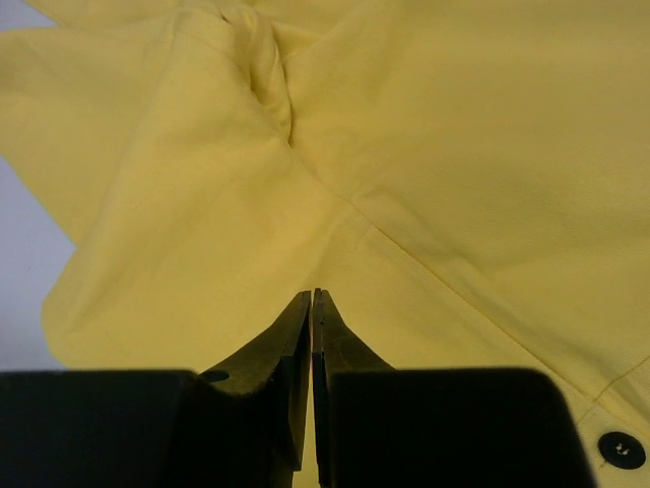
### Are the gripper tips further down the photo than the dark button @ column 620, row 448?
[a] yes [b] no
[b]

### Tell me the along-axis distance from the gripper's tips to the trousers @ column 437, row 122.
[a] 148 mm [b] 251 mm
[a]

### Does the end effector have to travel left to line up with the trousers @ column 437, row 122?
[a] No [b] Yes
[a]

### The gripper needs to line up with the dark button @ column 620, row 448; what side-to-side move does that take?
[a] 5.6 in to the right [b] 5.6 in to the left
[a]

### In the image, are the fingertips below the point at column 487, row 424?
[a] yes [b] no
[b]

